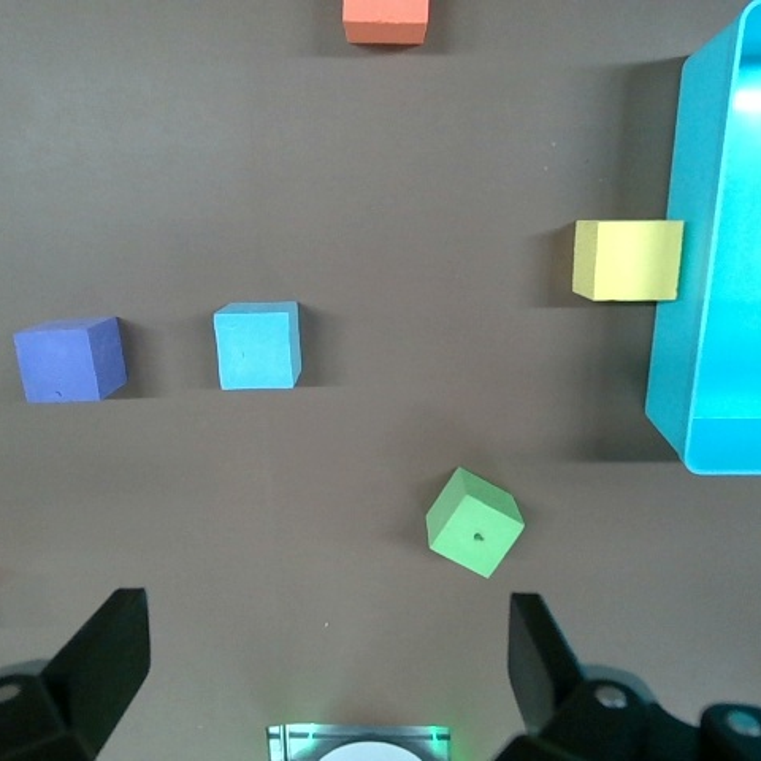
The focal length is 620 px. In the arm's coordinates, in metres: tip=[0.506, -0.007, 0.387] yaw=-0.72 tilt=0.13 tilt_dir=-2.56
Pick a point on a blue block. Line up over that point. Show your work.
Blue block: at (256, 333)
Where the gripper would land: (373, 345)
Gap right in the image ≈ -0.090 m
Gap up in the image ≈ 0.021 m
Image right, in the arm's axes = (cos(yaw), sin(yaw)) = (cos(-0.72), sin(-0.72)) = (0.752, -0.659)
Image up, in the arm's axes = (-sin(yaw), cos(yaw)) = (0.659, 0.752)
Move = gap right × image right + gap up × image up = -0.090 × (0.752, -0.659) + 0.021 × (0.659, 0.752) = (-0.054, 0.075) m
Target = tip + move = (0.506, -0.007) + (-0.054, 0.075) = (0.452, 0.068) m
Length of the move = √((-0.054)² + 0.075²) = 0.092 m
Lined up already (within 0.02 m)? 0.092 ≥ 0.02, so no
